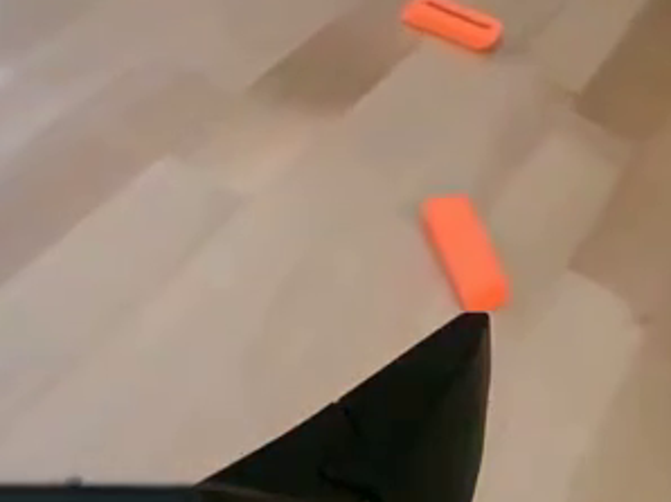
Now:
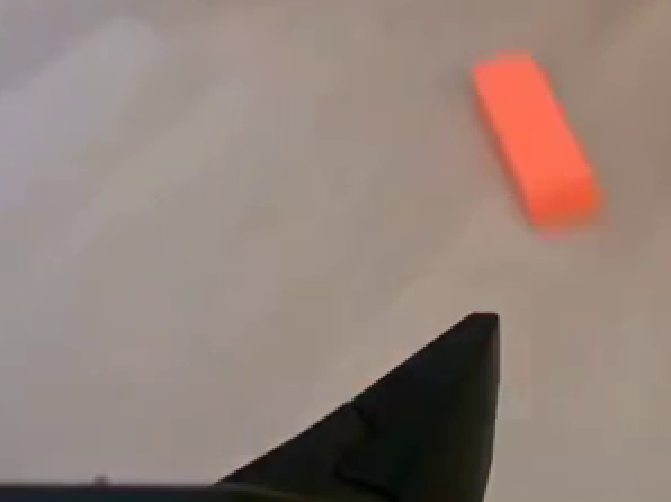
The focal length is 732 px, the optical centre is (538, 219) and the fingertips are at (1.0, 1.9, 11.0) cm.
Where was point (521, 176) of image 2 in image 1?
[458, 282]
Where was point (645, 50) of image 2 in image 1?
[537, 190]
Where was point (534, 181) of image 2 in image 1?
[467, 286]
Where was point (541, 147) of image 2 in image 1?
[472, 261]
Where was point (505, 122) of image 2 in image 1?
[448, 245]
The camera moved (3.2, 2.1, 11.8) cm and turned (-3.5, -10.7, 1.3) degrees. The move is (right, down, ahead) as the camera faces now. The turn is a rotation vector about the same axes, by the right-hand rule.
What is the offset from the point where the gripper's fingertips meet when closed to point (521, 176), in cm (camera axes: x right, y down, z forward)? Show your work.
Match in image 1: (458, 282)
Lens distortion: small
Without the rotation = (458, 282) rotated by (3.5, 10.7, -1.3) degrees = (596, 237)
Shift in x = 596 − 521 = 75 px
Pixels from centre = 596 − 538 = 58 px
Depth = (focal length × move right − pixels from centre × move ahead) / shift = (732 × 3.2 − 58 × 11.8) / 75 = (2342.4 − 684.4) / 75 = 1658 / 75 = 22.1 cm
Right of the camera = (x − centre x) × depth / focal length = (521 − 538) × 22.1 / 732 = -0.5 cm
Down from the camera = (y − centre y) × depth / focal length = (176 − 219) × 22.1 / 732 = -1.3 cm
Offset = (right, down, depth) − fingertips = (-0.5, -1.3, 22.1) − (1.0, 1.9, 11.0) = (-1.5, -3.2, 11.1) cm
Is that point where the fingertips would close? no
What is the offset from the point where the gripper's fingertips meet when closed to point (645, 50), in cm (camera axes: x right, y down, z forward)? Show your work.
Match in image 1: (537, 190)
Lens distortion: small
Without the rotation = (537, 190) rotated by (3.5, 10.7, -1.3) degrees = (674, 142)
Shift in y = 142 − 50 = 92 px
Pixels from centre = 142 − 219 = -77 px
Depth = (focal length × move down − pixels from centre × move ahead) / shift = (732 × 2.1 − (-77) × 11.8) / 92 = (1537.2 − (-908.6)) / 92 = 2445.8 / 92 = 26.6 cm
Right of the camera = (x − centre x) × depth / focal length = (645 − 538) × 26.6 / 732 = 3.9 cm
Down from the camera = (y − centre y) × depth / focal length = (50 − 219) × 26.6 / 732 = -6.1 cm
Offset = (right, down, depth) − fingertips = (3.9, -6.1, 26.6) − (1.0, 1.9, 11.0) = (2.9, -8.0, 15.6) cm
Is that point where the fingertips would close? no
